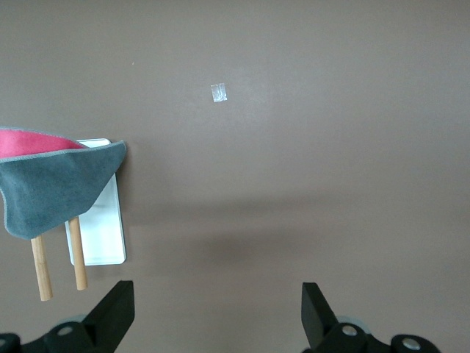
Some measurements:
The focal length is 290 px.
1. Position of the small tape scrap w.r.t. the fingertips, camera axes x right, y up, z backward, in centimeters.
(-2.3, 21.7, -34.4)
